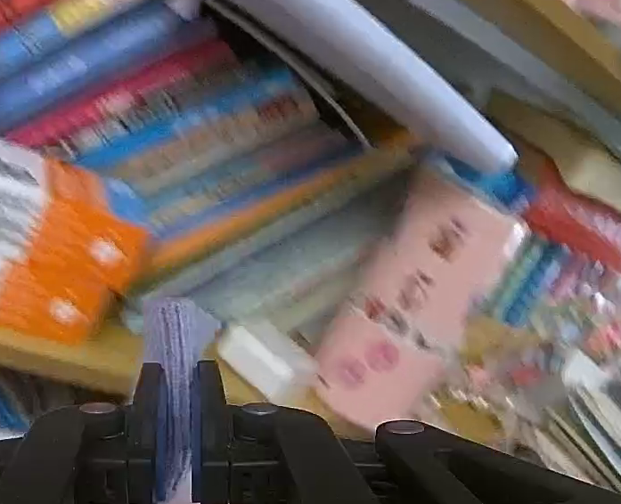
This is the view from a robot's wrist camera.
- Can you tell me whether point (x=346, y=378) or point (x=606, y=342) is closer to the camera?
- Point (x=346, y=378)
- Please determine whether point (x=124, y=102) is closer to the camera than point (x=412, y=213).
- Yes
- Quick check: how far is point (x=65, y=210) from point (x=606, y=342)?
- 478 mm
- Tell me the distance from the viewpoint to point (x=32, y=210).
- 298 mm
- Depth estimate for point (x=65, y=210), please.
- 306 mm
